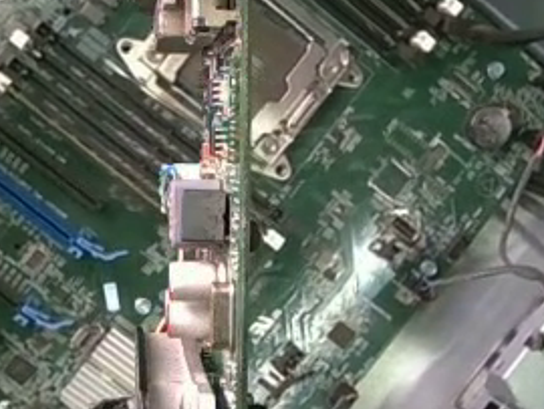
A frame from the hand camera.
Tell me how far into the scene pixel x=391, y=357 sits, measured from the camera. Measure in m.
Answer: It's about 0.420 metres away.
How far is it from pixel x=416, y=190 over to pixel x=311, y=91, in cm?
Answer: Just about 7.1 centimetres.
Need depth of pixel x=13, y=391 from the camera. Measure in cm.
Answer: Approximately 36.9 centimetres.
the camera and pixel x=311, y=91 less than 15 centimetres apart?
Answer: No.
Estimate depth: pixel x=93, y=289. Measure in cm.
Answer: Approximately 37.4 centimetres.
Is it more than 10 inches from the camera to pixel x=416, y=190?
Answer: Yes.
